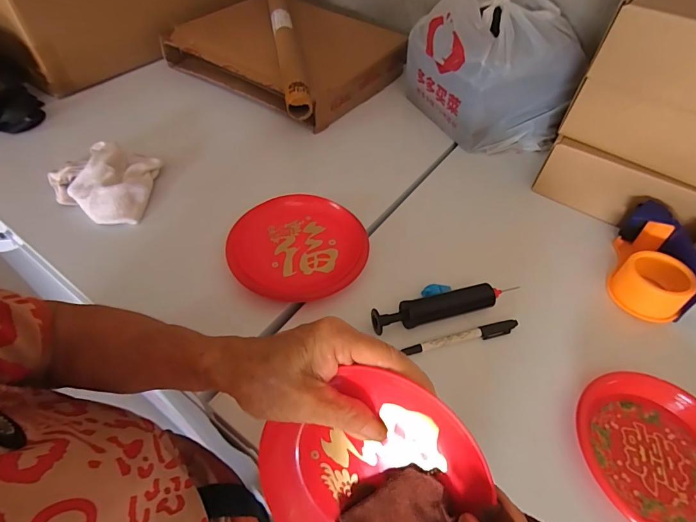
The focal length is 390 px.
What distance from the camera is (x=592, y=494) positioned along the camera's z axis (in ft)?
1.144

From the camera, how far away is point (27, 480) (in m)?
0.196

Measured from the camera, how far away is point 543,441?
377mm

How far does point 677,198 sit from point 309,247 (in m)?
0.475

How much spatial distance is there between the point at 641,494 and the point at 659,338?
22.0 centimetres

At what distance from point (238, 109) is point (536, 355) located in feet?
1.995

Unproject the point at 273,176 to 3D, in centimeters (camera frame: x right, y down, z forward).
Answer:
(-12.2, -13.8, 63.4)

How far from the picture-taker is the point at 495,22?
572 mm

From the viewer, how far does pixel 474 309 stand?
0.427 m

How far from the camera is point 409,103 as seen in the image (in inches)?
29.86

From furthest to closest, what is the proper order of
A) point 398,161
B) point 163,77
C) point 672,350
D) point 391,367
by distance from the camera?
point 163,77 > point 398,161 > point 672,350 > point 391,367

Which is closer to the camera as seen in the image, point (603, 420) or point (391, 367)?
point (391, 367)

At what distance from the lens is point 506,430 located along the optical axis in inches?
14.91

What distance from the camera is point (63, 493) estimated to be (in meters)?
0.211

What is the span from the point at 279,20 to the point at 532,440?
2.525 feet

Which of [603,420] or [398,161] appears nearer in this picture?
[603,420]

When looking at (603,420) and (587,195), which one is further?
(587,195)

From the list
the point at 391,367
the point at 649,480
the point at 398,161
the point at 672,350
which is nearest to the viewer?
the point at 391,367

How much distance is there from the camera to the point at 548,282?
50.3 centimetres

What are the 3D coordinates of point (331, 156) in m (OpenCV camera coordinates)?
(-0.027, -0.170, 0.633)

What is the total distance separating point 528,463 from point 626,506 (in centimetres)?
7.6

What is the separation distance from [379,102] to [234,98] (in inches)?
10.60

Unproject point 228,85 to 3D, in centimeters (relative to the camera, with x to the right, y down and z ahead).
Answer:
(-22.0, -32.3, 71.5)
